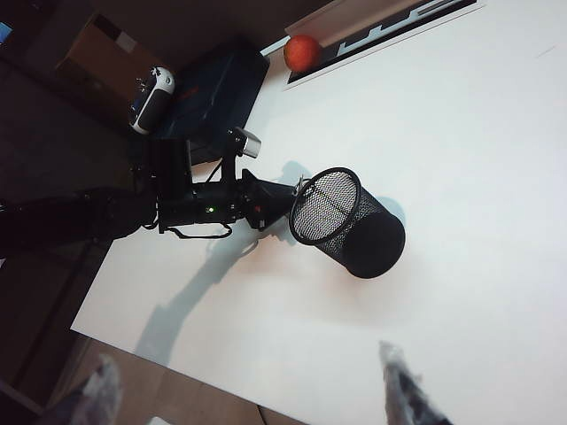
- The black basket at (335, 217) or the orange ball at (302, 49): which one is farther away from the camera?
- The orange ball.
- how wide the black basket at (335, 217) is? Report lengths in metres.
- 0.077 meters.
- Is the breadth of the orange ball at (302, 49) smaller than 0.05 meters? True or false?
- False.
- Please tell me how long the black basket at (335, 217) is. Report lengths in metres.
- 0.127 meters.
